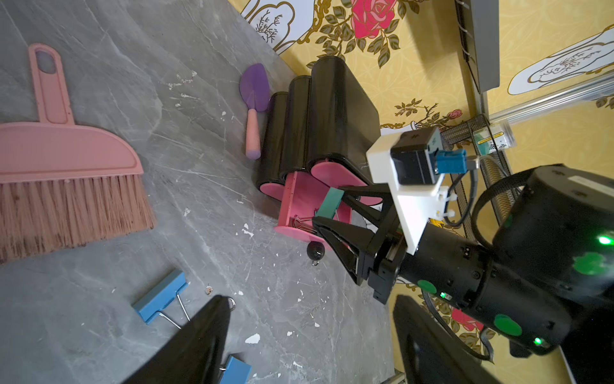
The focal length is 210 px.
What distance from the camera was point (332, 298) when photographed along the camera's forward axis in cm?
49.2

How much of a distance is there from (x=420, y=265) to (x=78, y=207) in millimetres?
321

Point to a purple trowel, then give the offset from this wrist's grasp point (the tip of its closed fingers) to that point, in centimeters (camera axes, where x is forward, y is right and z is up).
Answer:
[254,99], offset (33.6, -10.9, 21.4)

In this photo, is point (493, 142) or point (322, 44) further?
point (493, 142)

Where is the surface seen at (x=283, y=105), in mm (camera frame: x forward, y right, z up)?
(422, -50, 150)

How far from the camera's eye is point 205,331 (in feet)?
0.271

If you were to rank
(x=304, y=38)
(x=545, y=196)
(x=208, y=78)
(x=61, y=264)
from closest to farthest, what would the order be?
(x=545, y=196) → (x=61, y=264) → (x=208, y=78) → (x=304, y=38)

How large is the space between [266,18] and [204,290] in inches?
21.66

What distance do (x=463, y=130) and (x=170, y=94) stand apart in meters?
0.861

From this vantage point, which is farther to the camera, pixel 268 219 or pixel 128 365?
pixel 268 219

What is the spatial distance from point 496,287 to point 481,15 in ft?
1.365

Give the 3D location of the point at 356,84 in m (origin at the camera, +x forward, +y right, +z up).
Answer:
(0.391, 0.087, 0.174)

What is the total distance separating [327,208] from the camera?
251 millimetres

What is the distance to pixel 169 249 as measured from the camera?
10.47 inches

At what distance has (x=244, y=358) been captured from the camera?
305 millimetres

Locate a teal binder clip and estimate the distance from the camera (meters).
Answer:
(328, 203), 0.256 meters

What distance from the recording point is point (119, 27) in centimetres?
27.9

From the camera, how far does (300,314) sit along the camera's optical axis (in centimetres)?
40.6

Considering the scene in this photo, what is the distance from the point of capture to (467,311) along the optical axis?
0.167m
